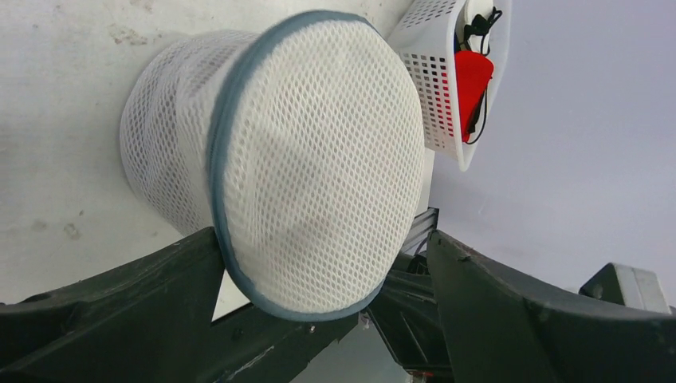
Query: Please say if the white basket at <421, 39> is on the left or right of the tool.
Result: To center on the white basket at <421, 39>, the arm must translate right.
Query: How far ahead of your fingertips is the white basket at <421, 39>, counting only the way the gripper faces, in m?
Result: Along where the gripper points, the separation between its tips and the white basket at <421, 39> is 0.346 metres.
